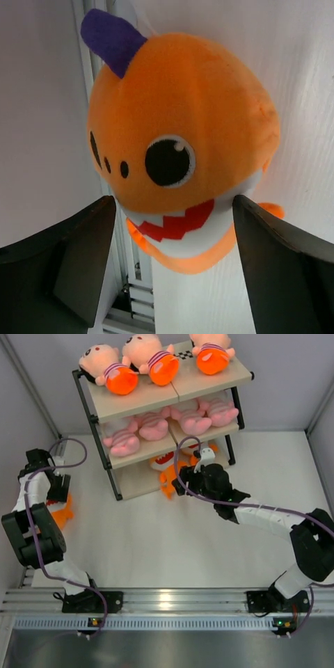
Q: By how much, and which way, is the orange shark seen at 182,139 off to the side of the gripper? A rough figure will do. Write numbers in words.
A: Right: four millimetres.
